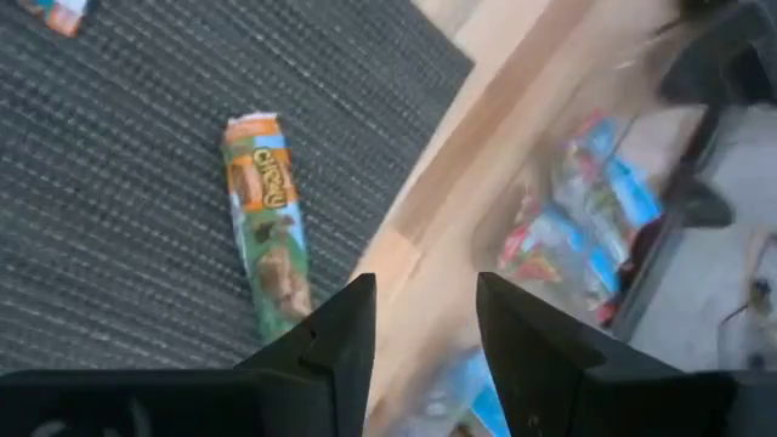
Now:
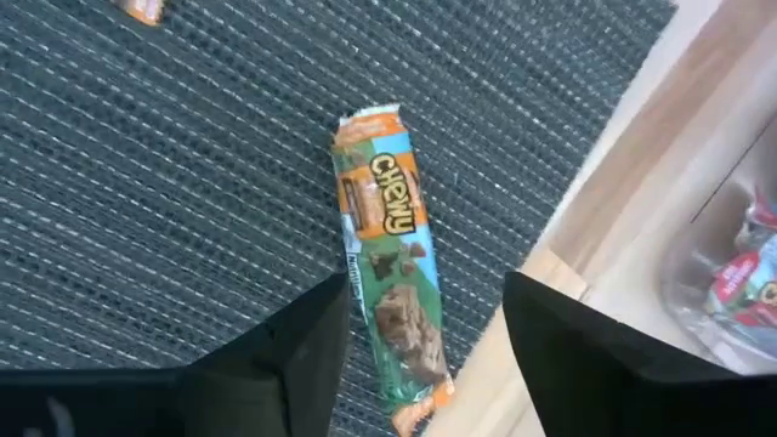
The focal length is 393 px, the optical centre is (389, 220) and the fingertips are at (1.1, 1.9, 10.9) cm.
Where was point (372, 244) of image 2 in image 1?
[254, 215]
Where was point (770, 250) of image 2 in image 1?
[536, 226]
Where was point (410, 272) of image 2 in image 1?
[283, 237]
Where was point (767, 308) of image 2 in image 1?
[531, 266]
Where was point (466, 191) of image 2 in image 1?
[329, 181]
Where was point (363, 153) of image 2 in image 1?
[247, 146]
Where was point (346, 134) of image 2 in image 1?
[234, 131]
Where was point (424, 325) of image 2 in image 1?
[294, 277]
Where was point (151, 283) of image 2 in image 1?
[57, 247]
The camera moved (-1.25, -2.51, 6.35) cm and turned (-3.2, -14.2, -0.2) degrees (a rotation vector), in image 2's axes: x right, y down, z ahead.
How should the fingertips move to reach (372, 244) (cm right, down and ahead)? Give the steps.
Same point in image 1: (254, 215)
Lens distortion: small
Corrected for the turn = (254, 215) rotated by (3.2, 14.2, 0.2) degrees = (356, 193)
Shift in y = 193 - 244 = -51 px
Pixels from centre = 193 - 220 = -27 px
Depth = (focal length · move down - pixels from centre · move ahead) / shift = (393 · (-2.51) - (-27) · 6.35) / (-51) = (-986.43 - (-171.45)) / (-51) = -814.98 / (-51) = 16.0 cm
Right of the camera = (x - centre x) · depth / focal length = (372 - 389) · 16.0 / 393 = -0.7 cm
Down from the camera = (y - centre y) · depth / focal length = (244 - 220) · 16.0 / 393 = 1.0 cm
Offset = (right, down, depth) - fingertips = (-0.7, 1.0, 16.0) - (1.1, 1.9, 10.9) = (-1.8, -0.9, 5.1) cm
Would closing now pinch that exact spot? no
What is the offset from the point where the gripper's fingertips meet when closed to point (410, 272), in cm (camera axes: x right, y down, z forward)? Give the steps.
Same point in image 1: (283, 237)
Lens distortion: small
Corrected for the turn = (283, 237) rotated by (3.2, 14.2, 0.2) degrees = (383, 215)
Shift in y = 215 - 272 = -57 px
Pixels from centre = 215 - 220 = -5 px
Depth = (focal length · move down - pixels from centre · move ahead) / shift = (393 · (-2.51) - (-5) · 6.35) / (-57) = (-986.43 - (-31.75)) / (-57) = -954.68 / (-57) = 16.7 cm
Right of the camera = (x - centre x) · depth / focal length = (410 - 389) · 16.7 / 393 = 0.9 cm
Down from the camera = (y - centre y) · depth / focal length = (272 - 220) · 16.7 / 393 = 2.2 cm
Offset = (right, down, depth) - fingertips = (0.9, 2.2, 16.7) - (1.1, 1.9, 10.9) = (-0.2, 0.3, 5.8) cm
Would closing now pinch that exact spot? no
